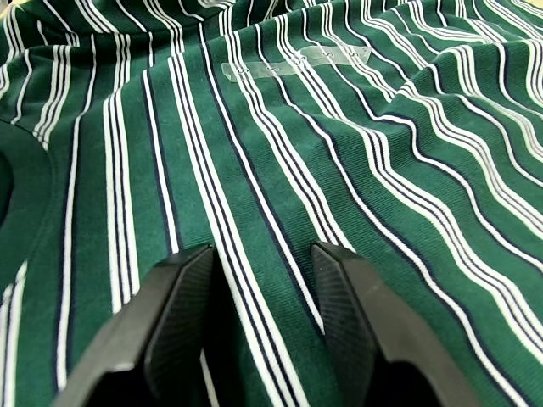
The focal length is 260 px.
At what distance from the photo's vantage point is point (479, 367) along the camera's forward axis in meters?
0.081

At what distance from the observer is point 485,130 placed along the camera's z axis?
0.129m

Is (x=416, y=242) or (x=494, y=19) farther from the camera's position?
(x=494, y=19)

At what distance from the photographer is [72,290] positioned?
91mm

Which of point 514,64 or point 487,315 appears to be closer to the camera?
point 487,315

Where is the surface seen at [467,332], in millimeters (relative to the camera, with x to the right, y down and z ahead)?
(66, 39, 87)

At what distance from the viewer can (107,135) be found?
13.0 centimetres

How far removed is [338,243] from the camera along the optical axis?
103 mm

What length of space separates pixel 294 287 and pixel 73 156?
4.76 inches

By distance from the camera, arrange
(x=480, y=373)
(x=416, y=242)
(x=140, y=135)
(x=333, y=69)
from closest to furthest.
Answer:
(x=480, y=373), (x=416, y=242), (x=140, y=135), (x=333, y=69)

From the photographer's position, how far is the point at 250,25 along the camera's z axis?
0.198 m

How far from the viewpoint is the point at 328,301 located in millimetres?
80

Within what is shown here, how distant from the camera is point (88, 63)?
170mm

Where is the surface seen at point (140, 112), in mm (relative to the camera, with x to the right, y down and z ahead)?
(-71, -57, 139)

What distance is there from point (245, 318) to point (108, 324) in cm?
4.2

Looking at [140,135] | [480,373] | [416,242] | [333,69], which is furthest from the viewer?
[333,69]

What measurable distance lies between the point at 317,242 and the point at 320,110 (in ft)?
0.300

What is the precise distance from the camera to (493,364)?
0.081 m

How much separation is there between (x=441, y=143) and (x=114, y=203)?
157mm

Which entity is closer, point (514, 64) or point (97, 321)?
point (97, 321)

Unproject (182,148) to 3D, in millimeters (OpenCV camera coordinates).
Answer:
(-45, -35, 129)

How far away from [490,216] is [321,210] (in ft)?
0.240

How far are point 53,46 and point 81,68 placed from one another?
23 millimetres
